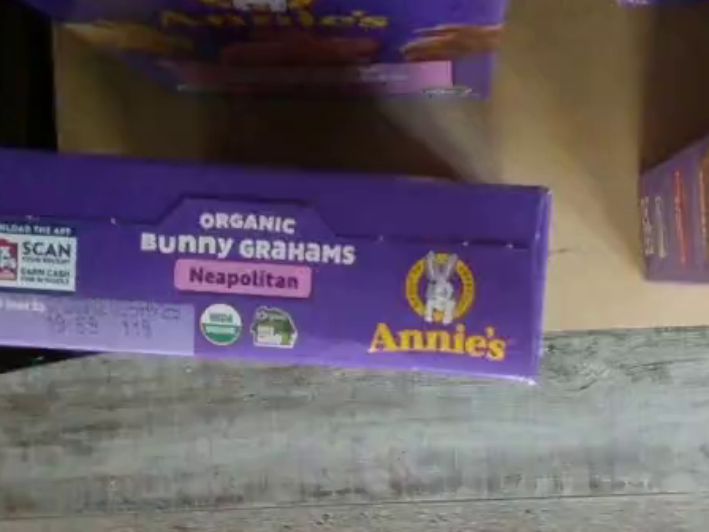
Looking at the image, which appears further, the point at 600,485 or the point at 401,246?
the point at 600,485

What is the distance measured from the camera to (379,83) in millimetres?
367

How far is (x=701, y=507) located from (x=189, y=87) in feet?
1.04

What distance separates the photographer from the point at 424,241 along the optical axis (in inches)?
8.50

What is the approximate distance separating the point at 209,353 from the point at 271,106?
0.730 feet

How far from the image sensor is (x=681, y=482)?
46.9 cm

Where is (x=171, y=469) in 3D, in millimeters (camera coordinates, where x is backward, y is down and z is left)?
(-503, 106, 95)

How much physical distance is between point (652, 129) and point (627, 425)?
0.15m

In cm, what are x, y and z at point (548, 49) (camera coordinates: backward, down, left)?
(-41.3, -9.4, -8.4)

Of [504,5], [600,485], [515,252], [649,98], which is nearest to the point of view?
[515,252]

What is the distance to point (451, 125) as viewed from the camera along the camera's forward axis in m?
0.42

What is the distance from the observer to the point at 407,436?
1.600 ft

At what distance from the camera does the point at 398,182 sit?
0.22 metres

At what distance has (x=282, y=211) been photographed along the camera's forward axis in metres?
0.22

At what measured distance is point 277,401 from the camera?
498 mm

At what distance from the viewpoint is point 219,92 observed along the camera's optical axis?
412mm

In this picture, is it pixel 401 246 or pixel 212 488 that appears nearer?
pixel 401 246

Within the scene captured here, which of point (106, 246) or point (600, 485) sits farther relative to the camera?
point (600, 485)

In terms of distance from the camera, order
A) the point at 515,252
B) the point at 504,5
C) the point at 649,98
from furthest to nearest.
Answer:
the point at 649,98
the point at 504,5
the point at 515,252

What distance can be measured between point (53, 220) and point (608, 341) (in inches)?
12.73

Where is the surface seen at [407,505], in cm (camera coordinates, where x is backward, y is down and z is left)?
(-48.6, 12.3, -2.7)

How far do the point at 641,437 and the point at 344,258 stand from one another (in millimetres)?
307

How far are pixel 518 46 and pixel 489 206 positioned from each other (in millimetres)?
219
